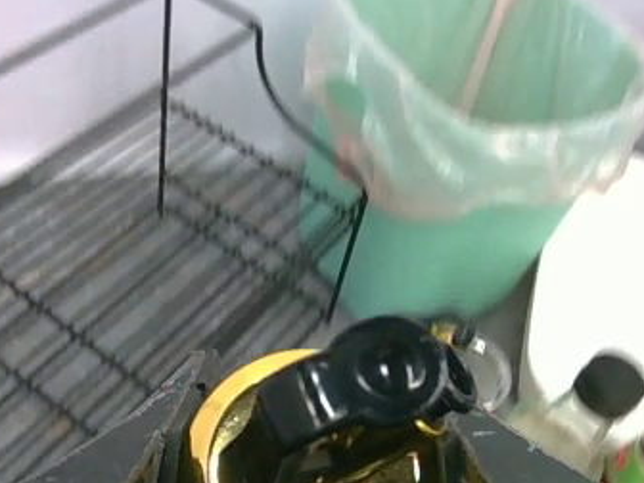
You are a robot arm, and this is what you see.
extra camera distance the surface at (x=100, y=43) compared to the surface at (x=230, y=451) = 579 mm
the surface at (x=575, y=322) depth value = 725 mm
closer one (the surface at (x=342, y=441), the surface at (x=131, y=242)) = the surface at (x=342, y=441)
